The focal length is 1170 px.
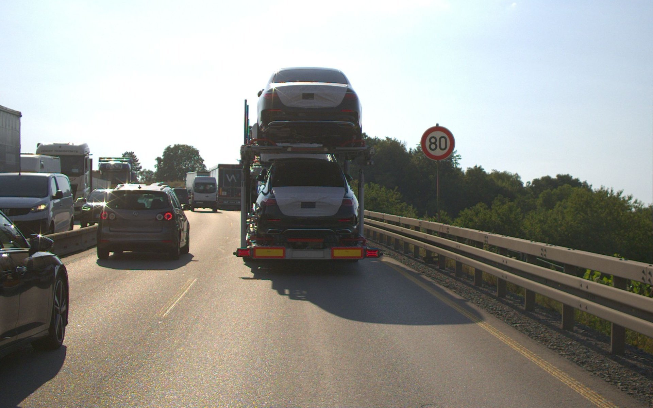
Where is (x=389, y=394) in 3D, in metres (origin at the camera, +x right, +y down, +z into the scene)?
(0.49, 1.46, 8.79)

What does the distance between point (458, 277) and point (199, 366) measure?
11.3 meters

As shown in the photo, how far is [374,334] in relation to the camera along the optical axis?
492 inches

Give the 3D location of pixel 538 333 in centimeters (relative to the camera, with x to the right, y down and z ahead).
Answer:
(234, 145, 1274)

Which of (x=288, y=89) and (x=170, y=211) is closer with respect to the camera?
(x=288, y=89)

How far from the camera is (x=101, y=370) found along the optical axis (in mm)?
9648

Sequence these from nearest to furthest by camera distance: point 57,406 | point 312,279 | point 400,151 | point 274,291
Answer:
point 57,406 → point 274,291 → point 312,279 → point 400,151

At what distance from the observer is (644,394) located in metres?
8.94

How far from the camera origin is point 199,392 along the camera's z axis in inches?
343

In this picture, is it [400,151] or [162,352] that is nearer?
[162,352]

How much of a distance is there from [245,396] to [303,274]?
12.0 m

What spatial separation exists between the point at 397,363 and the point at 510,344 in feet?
6.04

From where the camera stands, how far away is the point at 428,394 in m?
8.88

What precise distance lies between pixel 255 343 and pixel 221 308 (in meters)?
3.53

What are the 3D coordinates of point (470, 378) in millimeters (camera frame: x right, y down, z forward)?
(1211, 1469, 9647)

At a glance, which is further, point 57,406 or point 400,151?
point 400,151

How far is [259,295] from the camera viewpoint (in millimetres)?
16670

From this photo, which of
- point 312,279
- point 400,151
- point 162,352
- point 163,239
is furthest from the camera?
point 400,151

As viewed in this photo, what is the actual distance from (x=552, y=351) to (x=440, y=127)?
14181mm

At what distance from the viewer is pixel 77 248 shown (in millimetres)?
26061

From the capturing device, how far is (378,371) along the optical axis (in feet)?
32.4

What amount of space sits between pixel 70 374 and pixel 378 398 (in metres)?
2.61

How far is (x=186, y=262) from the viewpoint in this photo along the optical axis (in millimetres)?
23565
